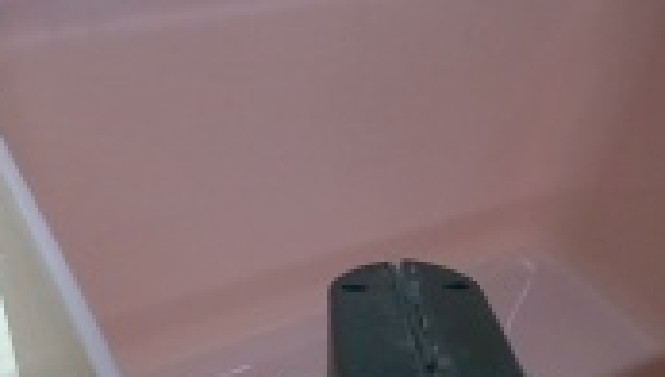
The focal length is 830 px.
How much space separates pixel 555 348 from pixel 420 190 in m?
0.07

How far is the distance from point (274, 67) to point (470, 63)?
71mm

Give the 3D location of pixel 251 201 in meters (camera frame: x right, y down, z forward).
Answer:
(-0.024, 0.004, 0.248)

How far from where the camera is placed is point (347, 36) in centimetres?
23.6

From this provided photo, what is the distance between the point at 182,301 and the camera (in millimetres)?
252

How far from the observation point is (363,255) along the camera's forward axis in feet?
0.94

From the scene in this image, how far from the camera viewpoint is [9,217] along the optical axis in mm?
128

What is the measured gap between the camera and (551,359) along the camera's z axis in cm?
27.5

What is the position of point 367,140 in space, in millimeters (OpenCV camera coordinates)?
(11, -14, 260)

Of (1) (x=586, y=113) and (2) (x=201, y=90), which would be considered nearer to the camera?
(2) (x=201, y=90)

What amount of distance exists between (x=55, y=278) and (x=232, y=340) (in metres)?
0.18

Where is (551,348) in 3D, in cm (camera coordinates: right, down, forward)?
(7.4, 5.4, 27.8)

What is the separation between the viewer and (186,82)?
216mm

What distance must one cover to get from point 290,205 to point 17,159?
86 millimetres

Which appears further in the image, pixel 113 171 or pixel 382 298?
pixel 113 171

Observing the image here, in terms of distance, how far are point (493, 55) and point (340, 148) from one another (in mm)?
59

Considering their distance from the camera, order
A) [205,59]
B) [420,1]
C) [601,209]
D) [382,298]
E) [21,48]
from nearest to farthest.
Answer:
[382,298] < [21,48] < [205,59] < [420,1] < [601,209]

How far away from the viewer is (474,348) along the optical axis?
9.0 cm

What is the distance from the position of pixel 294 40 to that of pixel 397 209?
8.0 centimetres

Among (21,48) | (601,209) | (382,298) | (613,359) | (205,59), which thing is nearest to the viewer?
(382,298)

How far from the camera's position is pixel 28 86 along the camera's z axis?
0.19 metres

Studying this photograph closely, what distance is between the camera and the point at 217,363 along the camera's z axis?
259 mm
